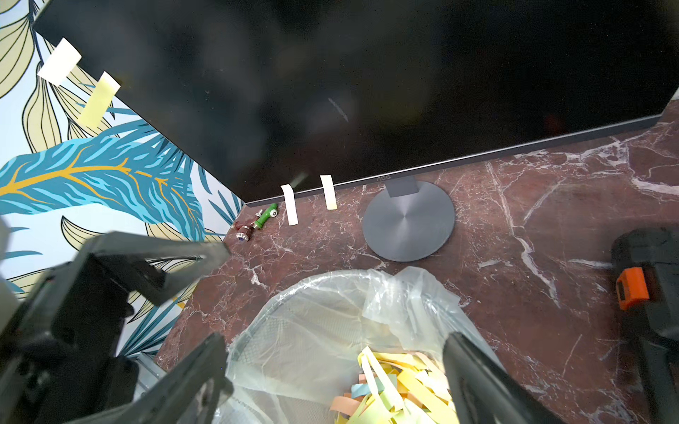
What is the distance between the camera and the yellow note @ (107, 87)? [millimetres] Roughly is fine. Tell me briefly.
It's 313 millimeters away.
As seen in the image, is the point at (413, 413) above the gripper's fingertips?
No.
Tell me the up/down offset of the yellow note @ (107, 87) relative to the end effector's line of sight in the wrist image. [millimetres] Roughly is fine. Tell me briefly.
81 millimeters up.
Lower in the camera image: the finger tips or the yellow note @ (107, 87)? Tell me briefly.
The finger tips are lower in the camera image.
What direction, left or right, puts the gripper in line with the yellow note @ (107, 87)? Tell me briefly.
Left!
